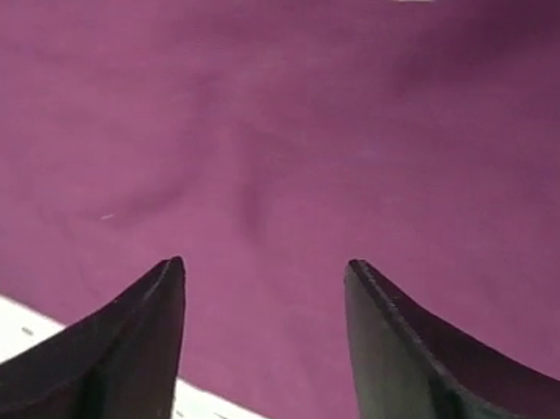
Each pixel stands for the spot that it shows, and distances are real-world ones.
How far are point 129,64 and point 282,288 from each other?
4.87 inches

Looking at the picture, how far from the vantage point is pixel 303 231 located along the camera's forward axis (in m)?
0.243

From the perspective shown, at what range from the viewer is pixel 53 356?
0.284 ft

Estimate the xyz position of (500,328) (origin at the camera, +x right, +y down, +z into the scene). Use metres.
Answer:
(0.084, 0.046, 0.234)

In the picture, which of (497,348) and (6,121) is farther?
(6,121)

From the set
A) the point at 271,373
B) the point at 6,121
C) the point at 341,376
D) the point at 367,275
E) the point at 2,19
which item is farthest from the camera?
the point at 271,373

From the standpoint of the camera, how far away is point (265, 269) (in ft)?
0.911

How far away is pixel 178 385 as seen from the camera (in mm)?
466

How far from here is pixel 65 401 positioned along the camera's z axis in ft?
0.217

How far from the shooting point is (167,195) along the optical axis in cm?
26.7

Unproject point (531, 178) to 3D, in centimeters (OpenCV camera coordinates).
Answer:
(7.3, -0.9, 17.6)

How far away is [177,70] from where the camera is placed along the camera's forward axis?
207mm

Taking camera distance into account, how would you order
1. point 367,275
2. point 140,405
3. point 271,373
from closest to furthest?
point 140,405 → point 367,275 → point 271,373

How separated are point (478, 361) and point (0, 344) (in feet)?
2.103

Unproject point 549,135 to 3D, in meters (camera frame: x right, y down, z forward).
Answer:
(0.072, -0.020, 0.163)

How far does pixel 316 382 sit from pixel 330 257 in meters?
0.125

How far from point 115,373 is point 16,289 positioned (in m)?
0.423

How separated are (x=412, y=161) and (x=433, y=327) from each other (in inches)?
3.86

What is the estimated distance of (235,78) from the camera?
7.77 inches

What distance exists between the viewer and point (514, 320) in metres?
0.227

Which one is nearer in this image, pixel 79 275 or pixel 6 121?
pixel 6 121

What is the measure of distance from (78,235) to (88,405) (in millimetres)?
283

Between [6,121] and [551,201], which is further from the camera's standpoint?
[6,121]
